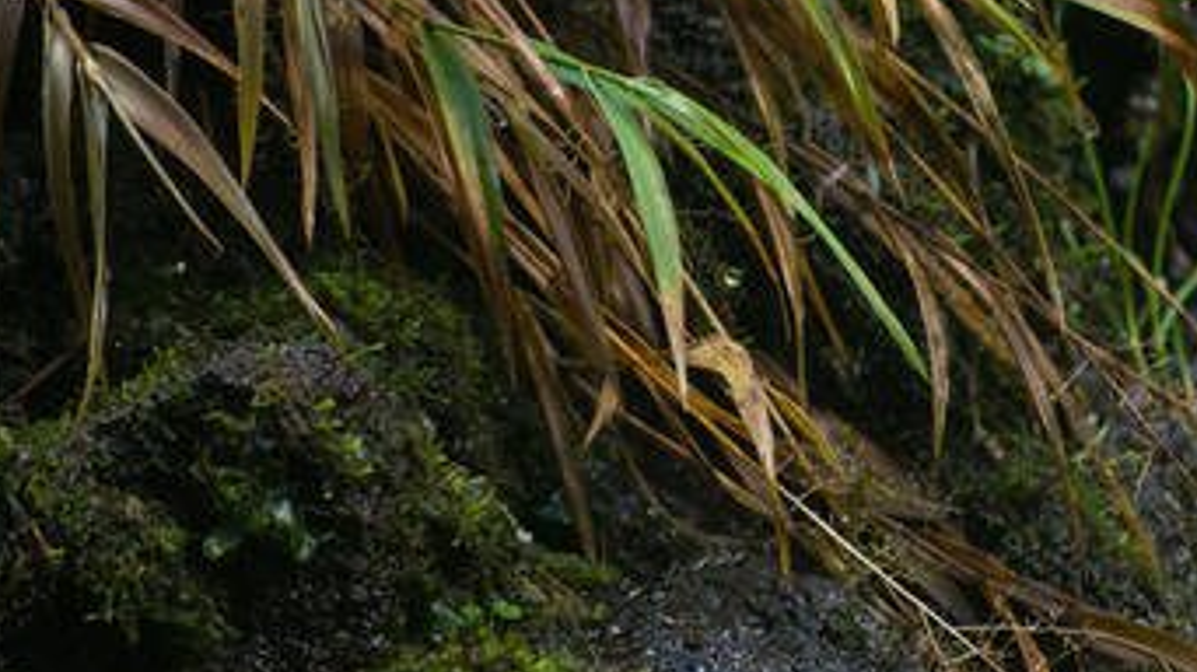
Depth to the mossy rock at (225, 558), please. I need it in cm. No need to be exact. 118 centimeters
